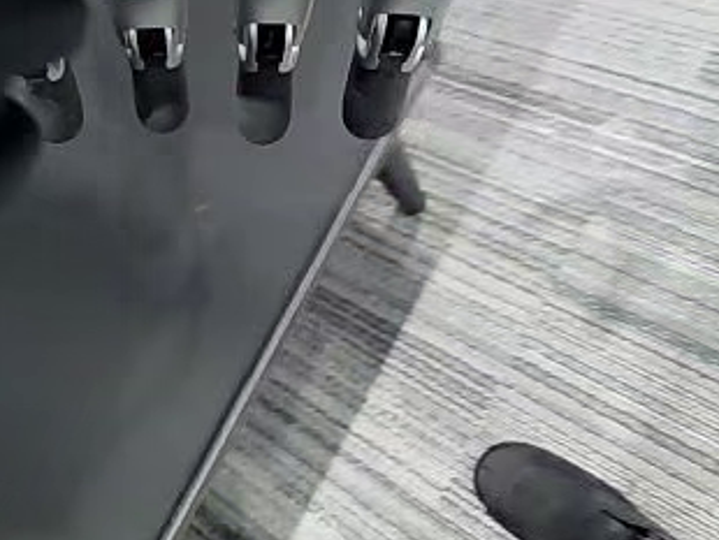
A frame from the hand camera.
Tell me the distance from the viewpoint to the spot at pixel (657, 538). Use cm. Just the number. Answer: 53.8
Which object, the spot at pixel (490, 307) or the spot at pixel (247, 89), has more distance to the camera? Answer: spot at pixel (490, 307)
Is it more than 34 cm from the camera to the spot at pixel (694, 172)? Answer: yes
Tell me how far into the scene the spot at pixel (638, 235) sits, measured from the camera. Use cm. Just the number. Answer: 62.3
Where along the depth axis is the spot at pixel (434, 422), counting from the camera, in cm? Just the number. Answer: 62.5
